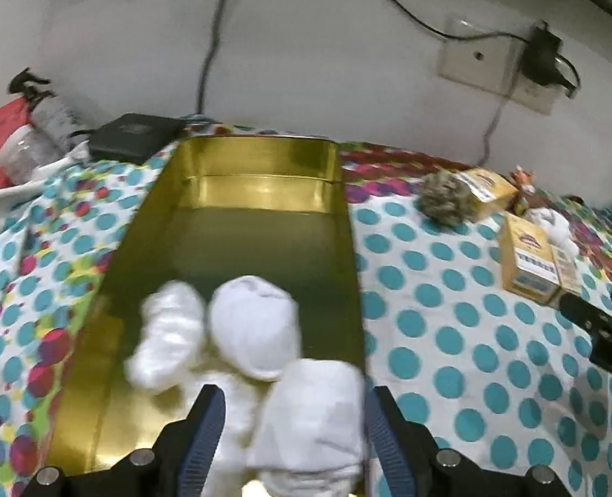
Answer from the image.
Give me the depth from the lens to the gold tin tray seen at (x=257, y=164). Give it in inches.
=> 13.2
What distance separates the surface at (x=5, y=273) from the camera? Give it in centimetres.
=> 24.5
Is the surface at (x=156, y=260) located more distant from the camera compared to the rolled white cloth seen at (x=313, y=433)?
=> yes
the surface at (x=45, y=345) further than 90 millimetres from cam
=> yes
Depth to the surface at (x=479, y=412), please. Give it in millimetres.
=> 186
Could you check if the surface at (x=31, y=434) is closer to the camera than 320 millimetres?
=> yes
